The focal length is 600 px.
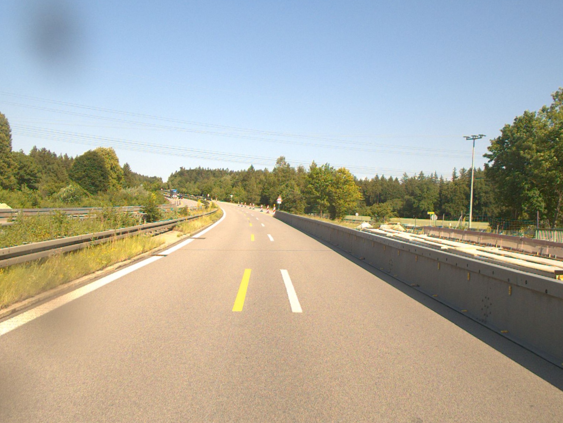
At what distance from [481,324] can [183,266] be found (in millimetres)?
8887

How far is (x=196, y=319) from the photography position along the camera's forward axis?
821 cm

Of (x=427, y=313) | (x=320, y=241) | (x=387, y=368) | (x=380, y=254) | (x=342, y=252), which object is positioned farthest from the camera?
(x=320, y=241)

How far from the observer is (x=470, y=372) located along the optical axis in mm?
5635

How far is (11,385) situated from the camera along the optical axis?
5.16 metres

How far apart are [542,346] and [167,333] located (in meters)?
4.26

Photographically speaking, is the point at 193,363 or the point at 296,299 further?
the point at 296,299

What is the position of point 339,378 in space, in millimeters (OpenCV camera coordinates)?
(521, 1425, 5440)

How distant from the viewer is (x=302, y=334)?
7235 mm

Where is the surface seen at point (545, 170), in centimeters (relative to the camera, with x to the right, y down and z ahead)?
(2264, -337, 5193)

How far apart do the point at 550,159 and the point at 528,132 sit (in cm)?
1716

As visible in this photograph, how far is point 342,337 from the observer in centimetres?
717

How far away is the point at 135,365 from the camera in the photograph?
5.82m

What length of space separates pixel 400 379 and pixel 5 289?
609cm

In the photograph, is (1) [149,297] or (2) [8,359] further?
(1) [149,297]

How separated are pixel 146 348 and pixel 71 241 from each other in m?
7.19

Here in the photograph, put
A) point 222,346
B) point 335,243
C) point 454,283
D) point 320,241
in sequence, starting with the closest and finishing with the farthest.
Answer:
point 222,346 → point 454,283 → point 335,243 → point 320,241

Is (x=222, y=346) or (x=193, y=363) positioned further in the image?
(x=222, y=346)

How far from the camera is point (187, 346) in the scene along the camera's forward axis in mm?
6723

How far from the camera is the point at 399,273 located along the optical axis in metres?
13.4

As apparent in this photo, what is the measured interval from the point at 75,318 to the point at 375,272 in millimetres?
7817

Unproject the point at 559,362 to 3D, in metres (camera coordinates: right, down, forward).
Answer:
(2.76, 1.43, 6.05)

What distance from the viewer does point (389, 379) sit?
17.8ft
